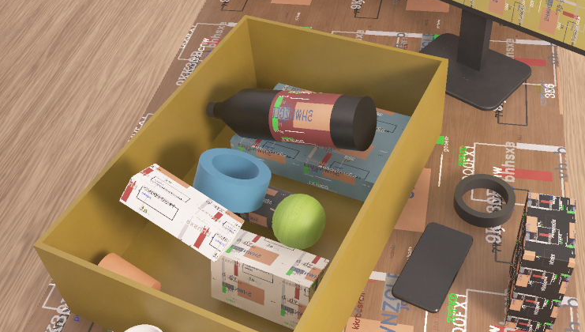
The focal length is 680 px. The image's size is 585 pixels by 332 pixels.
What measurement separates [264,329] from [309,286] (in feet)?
0.416

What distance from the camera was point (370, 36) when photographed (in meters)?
1.509

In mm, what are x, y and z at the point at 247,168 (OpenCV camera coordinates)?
(-73, 4, 1100)

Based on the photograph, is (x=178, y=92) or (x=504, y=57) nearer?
(x=178, y=92)

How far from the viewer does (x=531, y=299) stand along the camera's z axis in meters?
0.922

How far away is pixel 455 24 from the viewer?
4.969 ft

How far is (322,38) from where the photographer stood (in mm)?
1243

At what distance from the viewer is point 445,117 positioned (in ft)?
4.286

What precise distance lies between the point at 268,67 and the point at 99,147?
1357 millimetres

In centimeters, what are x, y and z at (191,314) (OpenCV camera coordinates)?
(-12.6, 18.5, 85.5)

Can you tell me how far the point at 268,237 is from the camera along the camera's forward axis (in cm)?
113.3

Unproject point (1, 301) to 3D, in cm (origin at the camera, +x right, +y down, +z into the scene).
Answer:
(-88.6, 41.3, 208.4)

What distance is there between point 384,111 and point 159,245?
0.468 metres

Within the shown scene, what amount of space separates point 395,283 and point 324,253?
0.418ft

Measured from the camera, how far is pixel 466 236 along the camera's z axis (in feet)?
3.591

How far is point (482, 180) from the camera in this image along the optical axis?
1.160 meters

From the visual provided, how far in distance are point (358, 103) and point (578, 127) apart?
5.336 feet

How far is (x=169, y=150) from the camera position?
1.177 metres

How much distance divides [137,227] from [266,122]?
0.923 feet
